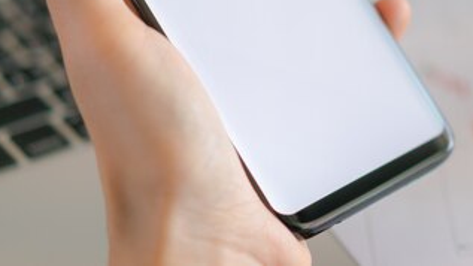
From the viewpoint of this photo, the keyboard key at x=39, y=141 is 53.8 centimetres away.
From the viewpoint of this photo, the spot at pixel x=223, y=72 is 48.7 centimetres away.
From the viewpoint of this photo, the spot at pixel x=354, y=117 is 49.7 centimetres away.
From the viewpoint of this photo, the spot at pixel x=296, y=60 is 49.9 centimetres away.
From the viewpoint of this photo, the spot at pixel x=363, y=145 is 49.3 centimetres away.
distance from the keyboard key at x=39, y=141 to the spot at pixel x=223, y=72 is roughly 8.3 centimetres
